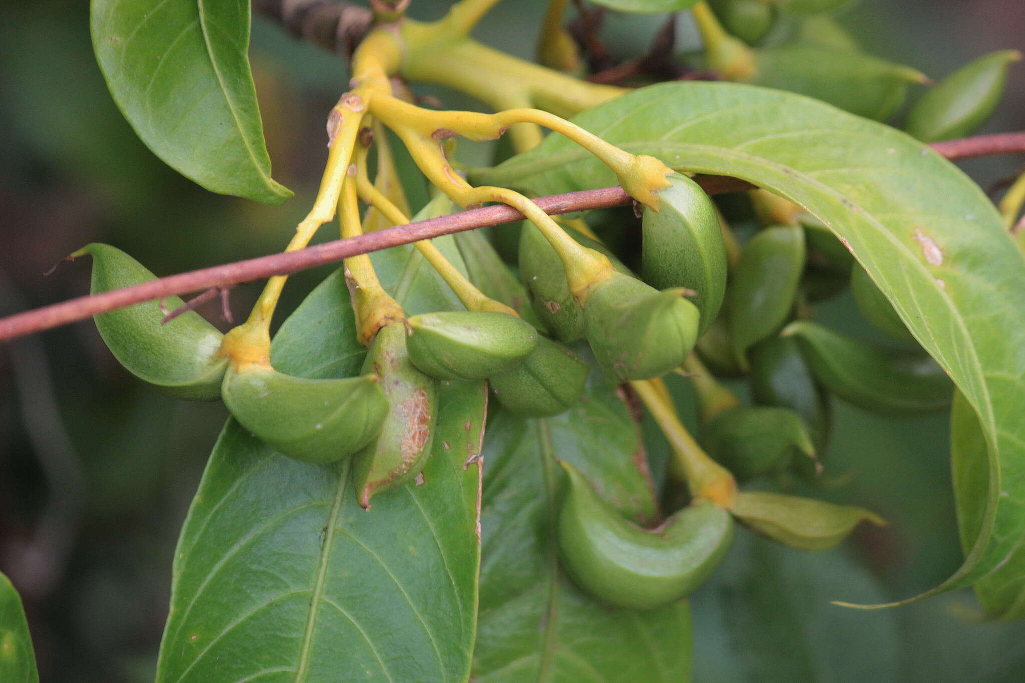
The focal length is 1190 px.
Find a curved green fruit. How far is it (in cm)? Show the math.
Position in the image: (400, 419)
Opposite edges: (390, 489), (404, 324)
Apparent size = sqrt((404 - 390)^2 + (489 - 324)^2) = 166 px
True size ≈ 2.9 cm
Depth = focal length * true size / apparent size = 1190 * 2.9 / 166 = 20.8 cm
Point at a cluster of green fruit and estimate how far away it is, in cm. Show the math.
Position in the image: (553, 377)
Opposite edges: (104, 340), (947, 383)
Apparent size = sqrt((947 - 104)^2 + (383 - 340)^2) = 844 px
True size ≈ 15.5 cm
Depth = focal length * true size / apparent size = 1190 * 15.5 / 844 = 21.9 cm
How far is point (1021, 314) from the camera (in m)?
0.232
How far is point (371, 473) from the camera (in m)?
0.211
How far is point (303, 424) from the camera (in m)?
0.198
